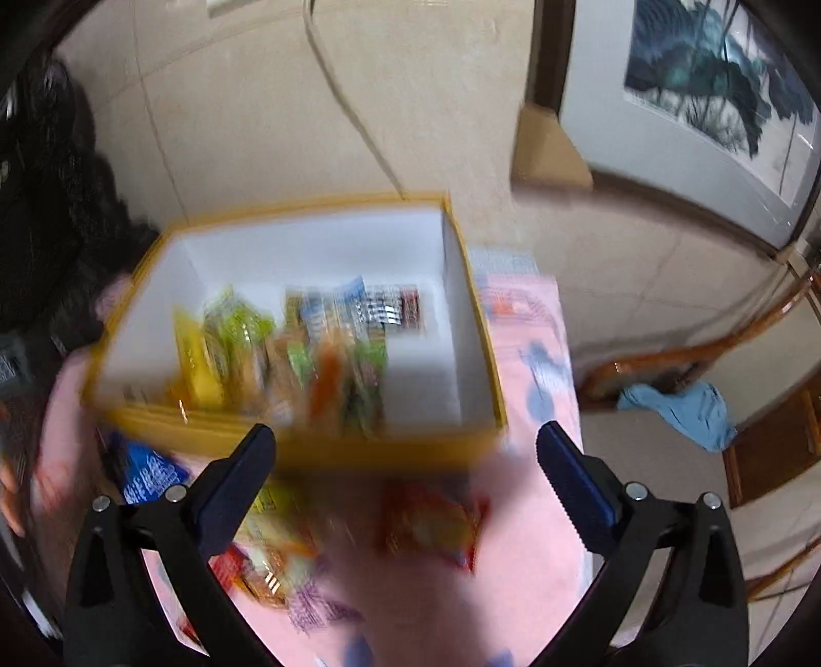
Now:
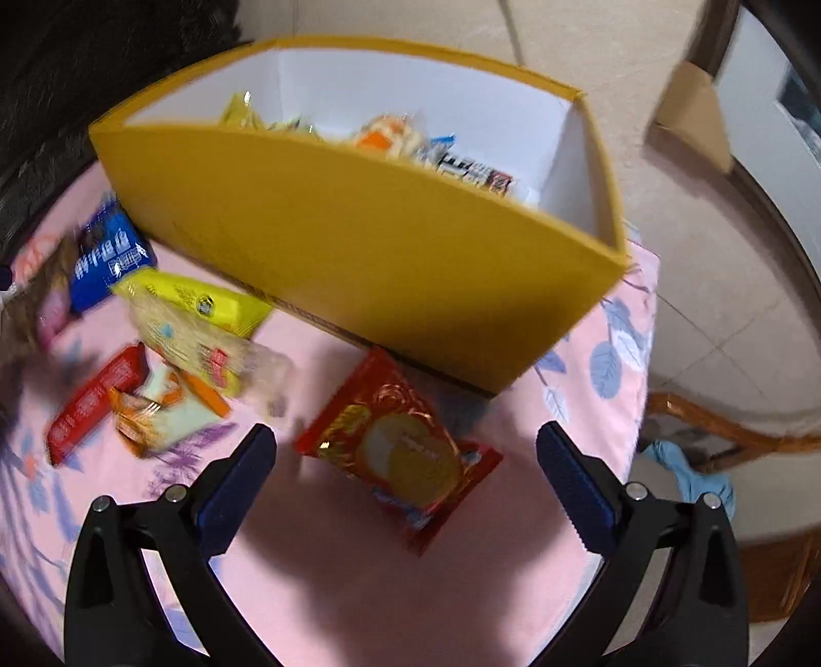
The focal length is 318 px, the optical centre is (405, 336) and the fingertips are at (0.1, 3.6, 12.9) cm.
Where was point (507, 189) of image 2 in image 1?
[417, 304]
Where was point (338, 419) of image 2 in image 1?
[390, 529]
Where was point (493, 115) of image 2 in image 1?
[384, 245]
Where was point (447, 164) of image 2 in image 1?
[368, 304]
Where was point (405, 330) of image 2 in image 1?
[398, 465]
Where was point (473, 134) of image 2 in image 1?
[374, 265]
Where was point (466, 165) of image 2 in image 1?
[380, 294]
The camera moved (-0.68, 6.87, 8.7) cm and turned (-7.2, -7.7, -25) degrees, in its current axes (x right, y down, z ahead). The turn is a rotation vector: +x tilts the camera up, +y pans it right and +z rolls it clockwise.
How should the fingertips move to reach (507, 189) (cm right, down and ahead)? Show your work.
In image 1: (417, 304)
Lens distortion: too large to triangulate
Depth by eye ~ 22.9 cm
Right of the camera ~ 8.2 cm
Down from the camera ~ -11.9 cm
Offset = (right, down, depth) - fingertips = (8.2, -11.9, 22.9) - (0.1, 3.6, 12.9) = (8.1, -15.5, 10.0) cm
Between the fingers? no
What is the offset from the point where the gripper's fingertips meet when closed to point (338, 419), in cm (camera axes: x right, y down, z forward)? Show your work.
In image 1: (390, 529)
Lens distortion: too large to triangulate
Depth by eye ~ 13.8 cm
Right of the camera ~ -3.1 cm
Down from the camera ~ 3.8 cm
Offset = (right, down, depth) - fingertips = (-3.1, 3.8, 13.8) - (0.1, 3.6, 12.9) = (-3.2, 0.2, 0.9) cm
Between the fingers? maybe
